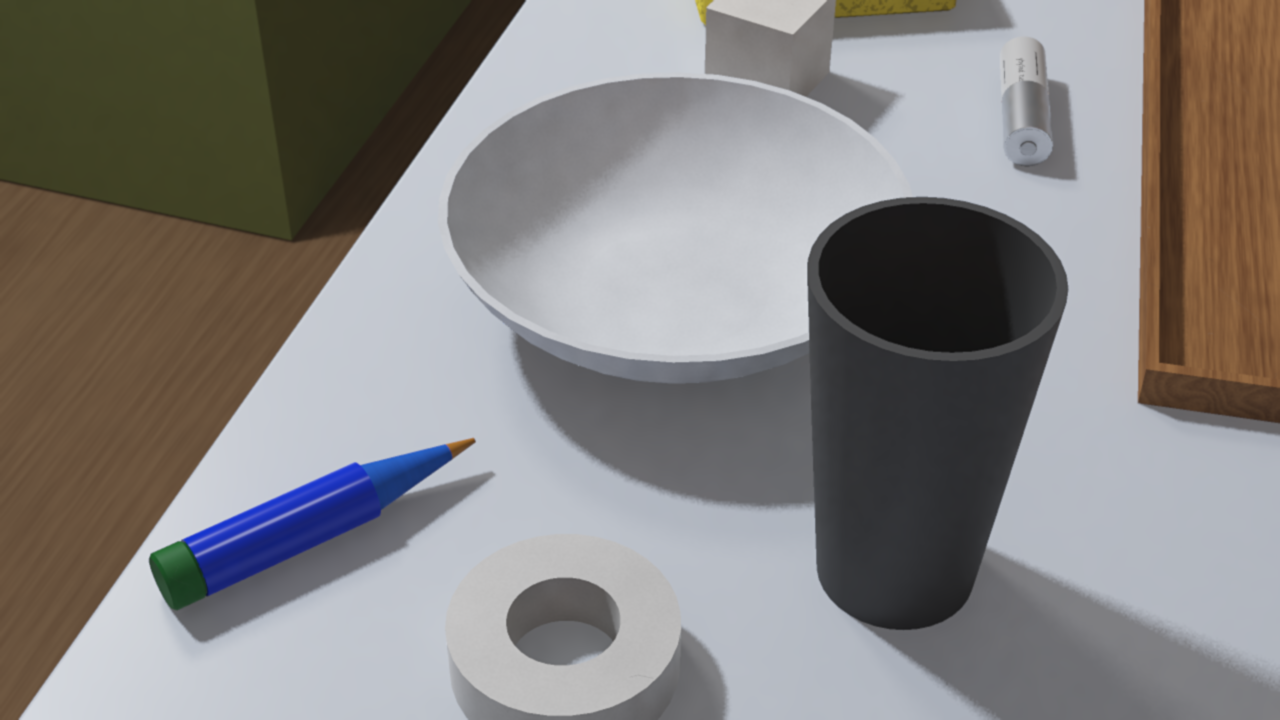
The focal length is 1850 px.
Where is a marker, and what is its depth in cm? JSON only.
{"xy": [289, 524], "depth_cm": 54.5}
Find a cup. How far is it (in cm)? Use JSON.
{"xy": [915, 410], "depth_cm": 46.8}
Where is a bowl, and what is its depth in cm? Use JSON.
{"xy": [658, 220], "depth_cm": 67.5}
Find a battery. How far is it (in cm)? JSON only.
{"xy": [1025, 102], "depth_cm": 70.8}
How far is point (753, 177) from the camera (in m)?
0.679
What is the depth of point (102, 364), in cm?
177.5
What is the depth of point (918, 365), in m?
0.456
